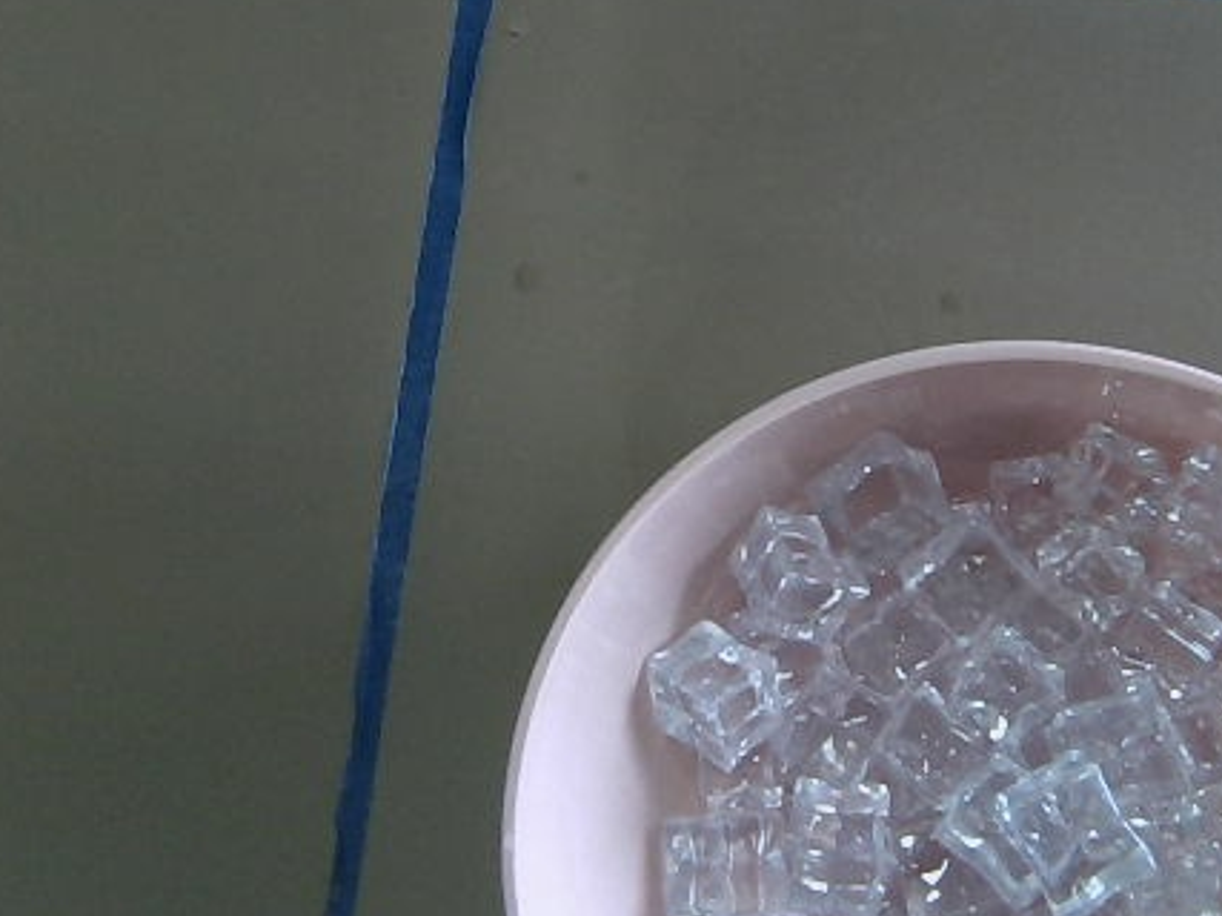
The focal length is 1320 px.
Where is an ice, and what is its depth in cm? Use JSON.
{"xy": [711, 679], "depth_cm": 30.3}
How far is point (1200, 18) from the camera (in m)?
0.33
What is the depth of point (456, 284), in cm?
36.3
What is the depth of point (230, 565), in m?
0.38
